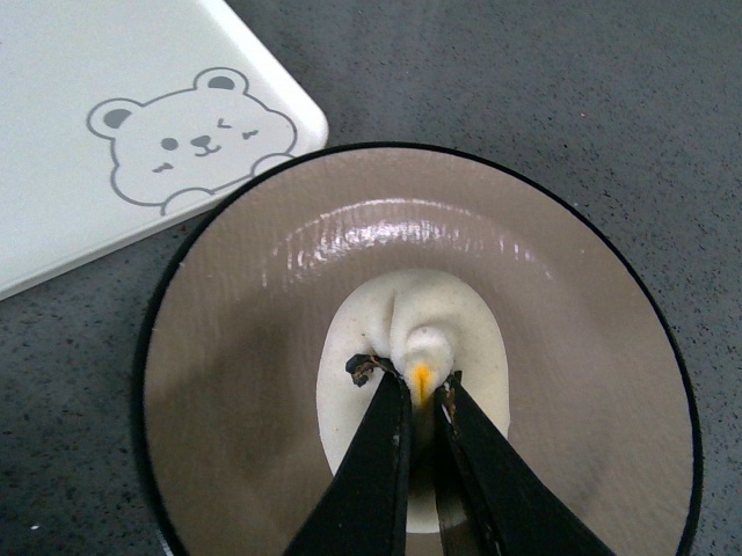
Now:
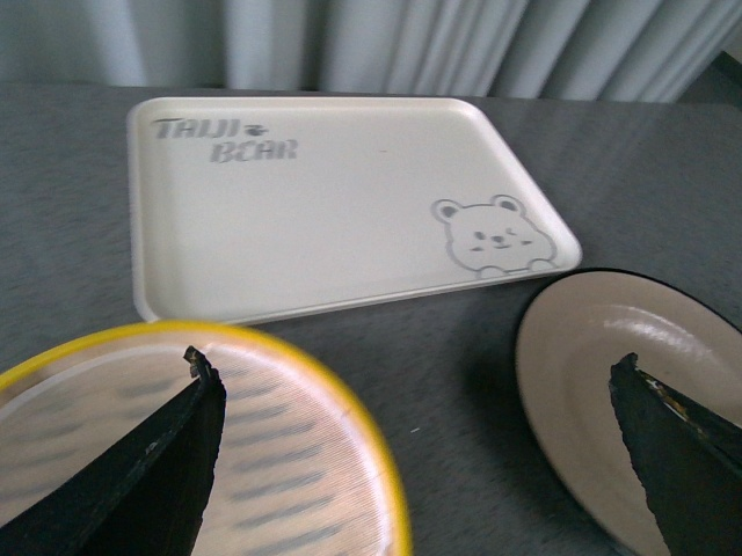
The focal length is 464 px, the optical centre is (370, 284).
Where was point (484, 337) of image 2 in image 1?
hidden
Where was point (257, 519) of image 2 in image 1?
out of view
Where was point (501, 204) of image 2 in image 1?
[208, 84]
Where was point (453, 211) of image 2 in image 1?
[125, 115]
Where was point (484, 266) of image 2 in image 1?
[174, 194]
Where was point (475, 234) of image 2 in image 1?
[162, 144]
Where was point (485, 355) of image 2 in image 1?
hidden
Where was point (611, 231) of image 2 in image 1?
[385, 81]
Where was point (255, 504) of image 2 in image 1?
out of view
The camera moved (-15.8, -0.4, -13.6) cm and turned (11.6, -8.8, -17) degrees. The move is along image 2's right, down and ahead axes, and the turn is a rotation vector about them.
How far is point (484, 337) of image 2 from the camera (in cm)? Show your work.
Same point in image 1: hidden, so can't triangulate
Estimated depth ≈ 36.1 cm
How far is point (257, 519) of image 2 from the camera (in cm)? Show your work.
Same point in image 1: out of view, so can't triangulate
Estimated depth ≈ 22.6 cm
